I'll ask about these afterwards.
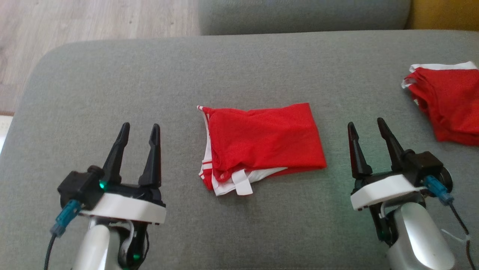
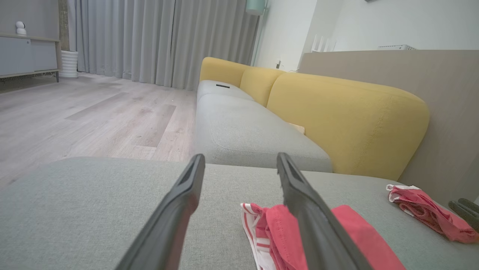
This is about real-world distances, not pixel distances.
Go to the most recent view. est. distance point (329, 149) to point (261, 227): 76.5 cm
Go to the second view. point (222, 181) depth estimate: 39.1 cm
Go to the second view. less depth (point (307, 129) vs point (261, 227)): Point (261, 227)
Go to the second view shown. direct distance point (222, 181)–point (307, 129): 84.1 cm
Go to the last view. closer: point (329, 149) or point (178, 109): Point (329, 149)
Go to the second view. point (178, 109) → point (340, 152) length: 187.0 cm
